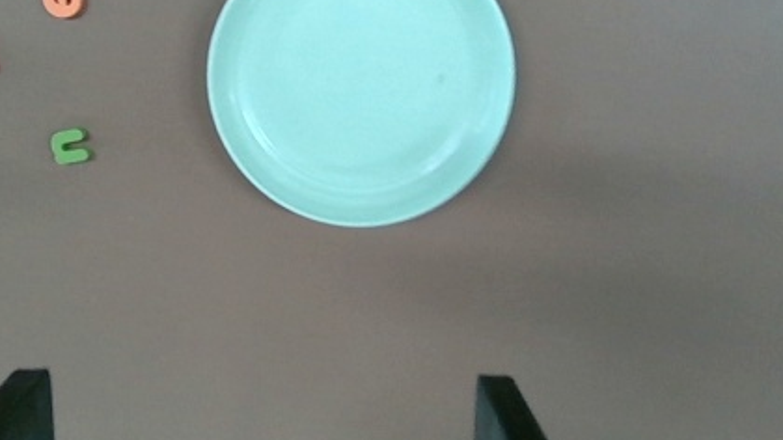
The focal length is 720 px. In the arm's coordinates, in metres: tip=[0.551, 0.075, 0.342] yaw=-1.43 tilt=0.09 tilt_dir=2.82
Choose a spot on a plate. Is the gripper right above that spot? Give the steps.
Plate: pixel (360, 77)
Going straight down, the gripper lands at: (316, 120)
Offset right in the image ~ 0.031 m
Offset up in the image ~ 0.030 m
Image right, in the arm's axes = (cos(yaw), sin(yaw)) = (cos(-1.43), sin(-1.43)) = (0.140, -0.990)
Image up, in the arm's axes = (-sin(yaw), cos(yaw)) = (0.990, 0.140)
Move = offset right * image right + offset up * image up = 0.031 * (0.140, -0.990) + 0.030 * (0.990, 0.140) = (0.034, -0.026) m
Target = tip + move = (0.551, 0.075) + (0.034, -0.026) = (0.585, 0.049) m
Distance to move = sqrt(0.034**2 + (-0.026)**2) = 0.043 m
Lined up (within 0.02 m)? 0.043 >= 0.02, so no
